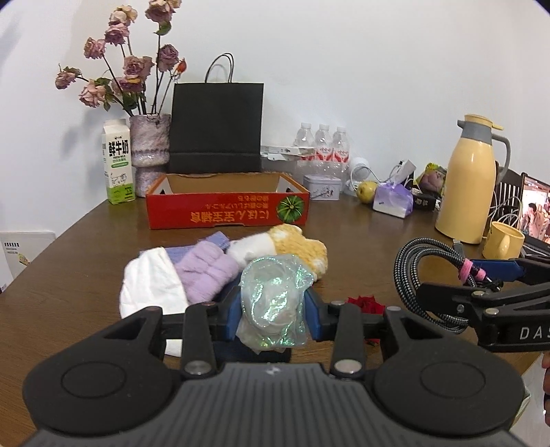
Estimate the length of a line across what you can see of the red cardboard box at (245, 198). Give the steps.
True span ≈ 31.7 cm
Opposite edges: (146, 201), (309, 197)
Span in pixels = sqrt((309 - 146)^2 + (201 - 197)^2) = 163 px
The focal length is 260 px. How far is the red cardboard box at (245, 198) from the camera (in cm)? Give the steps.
Depth = focal length * true span / span in pixels = 260 * 31.7 / 163 = 50.6 cm
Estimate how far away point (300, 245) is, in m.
0.328
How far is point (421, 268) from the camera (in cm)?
38.1
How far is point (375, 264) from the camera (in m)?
0.391
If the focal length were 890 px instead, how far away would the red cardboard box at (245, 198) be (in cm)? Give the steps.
Depth = focal length * true span / span in pixels = 890 * 31.7 / 163 = 173.1 cm
